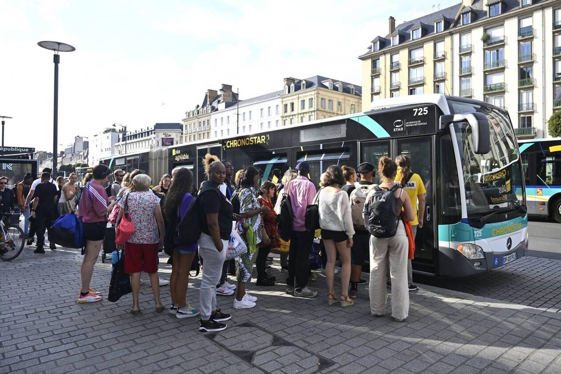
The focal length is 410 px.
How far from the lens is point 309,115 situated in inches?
2968

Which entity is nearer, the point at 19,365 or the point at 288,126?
the point at 19,365

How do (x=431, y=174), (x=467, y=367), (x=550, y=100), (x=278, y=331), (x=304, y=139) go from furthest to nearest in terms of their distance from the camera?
1. (x=550, y=100)
2. (x=304, y=139)
3. (x=431, y=174)
4. (x=278, y=331)
5. (x=467, y=367)

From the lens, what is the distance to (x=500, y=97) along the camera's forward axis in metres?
48.5

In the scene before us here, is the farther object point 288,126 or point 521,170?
point 288,126

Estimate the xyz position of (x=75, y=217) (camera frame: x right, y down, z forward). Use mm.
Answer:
(-2872, 423, 5770)

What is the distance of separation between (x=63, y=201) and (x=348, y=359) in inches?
354

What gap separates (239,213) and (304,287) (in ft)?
4.78

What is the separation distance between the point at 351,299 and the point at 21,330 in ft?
12.9

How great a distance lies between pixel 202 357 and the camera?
12.6 feet

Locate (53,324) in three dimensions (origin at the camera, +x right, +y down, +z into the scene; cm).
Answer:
(-263, 159, 477)

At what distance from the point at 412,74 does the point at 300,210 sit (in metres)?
56.2

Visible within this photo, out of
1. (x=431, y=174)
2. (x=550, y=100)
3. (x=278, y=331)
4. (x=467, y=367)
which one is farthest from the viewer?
(x=550, y=100)

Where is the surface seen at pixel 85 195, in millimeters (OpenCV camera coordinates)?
(-2701, 123, 5723)

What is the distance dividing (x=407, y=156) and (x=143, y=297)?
14.6ft

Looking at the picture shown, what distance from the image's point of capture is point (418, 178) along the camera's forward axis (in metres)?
5.88

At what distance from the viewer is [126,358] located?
3840 mm

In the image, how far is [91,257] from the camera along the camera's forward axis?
5707 mm

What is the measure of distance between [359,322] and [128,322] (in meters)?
2.70

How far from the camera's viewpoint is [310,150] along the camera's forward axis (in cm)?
834

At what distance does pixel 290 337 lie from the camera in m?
4.34

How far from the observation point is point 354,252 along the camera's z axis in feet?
19.3

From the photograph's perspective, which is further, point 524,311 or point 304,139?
point 304,139
